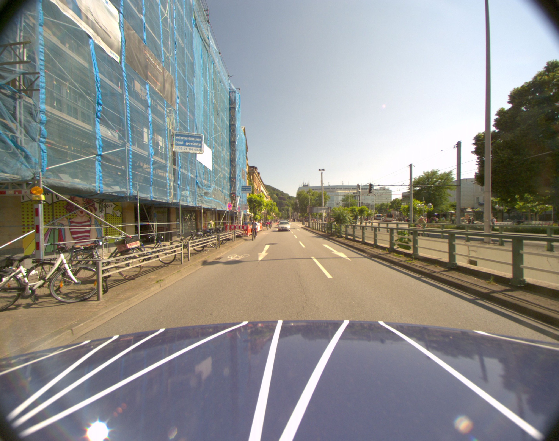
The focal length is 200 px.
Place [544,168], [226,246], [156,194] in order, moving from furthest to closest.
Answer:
[544,168] > [226,246] > [156,194]

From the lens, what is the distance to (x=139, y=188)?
27.9 ft

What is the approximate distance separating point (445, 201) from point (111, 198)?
71.7 m

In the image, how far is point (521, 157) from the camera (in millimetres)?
17428

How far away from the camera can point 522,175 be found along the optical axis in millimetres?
17111

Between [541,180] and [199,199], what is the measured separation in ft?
92.6

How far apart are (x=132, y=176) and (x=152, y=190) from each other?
1.30 metres

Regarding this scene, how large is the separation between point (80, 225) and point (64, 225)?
0.61 m

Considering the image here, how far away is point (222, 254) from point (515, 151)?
89.2 feet

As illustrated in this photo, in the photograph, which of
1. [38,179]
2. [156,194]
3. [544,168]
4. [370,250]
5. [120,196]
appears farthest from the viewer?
[544,168]

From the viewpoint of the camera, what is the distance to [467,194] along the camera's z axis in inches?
3071

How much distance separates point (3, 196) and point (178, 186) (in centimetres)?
663

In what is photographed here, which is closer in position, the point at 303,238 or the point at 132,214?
the point at 132,214

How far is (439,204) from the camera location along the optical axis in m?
54.1

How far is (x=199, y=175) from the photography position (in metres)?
14.4

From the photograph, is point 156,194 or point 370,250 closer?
point 156,194

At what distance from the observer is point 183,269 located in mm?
6820

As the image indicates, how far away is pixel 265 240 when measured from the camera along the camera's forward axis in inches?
646

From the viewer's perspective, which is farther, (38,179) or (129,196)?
(129,196)

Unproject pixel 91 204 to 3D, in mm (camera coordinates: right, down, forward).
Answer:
(-7764, -770, 8059)

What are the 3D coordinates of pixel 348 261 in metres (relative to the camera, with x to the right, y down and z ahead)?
(2.88, 1.65, 8.36)

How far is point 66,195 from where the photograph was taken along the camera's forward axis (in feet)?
19.3

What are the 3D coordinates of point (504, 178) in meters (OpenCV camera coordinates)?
(21.09, -4.16, 18.52)
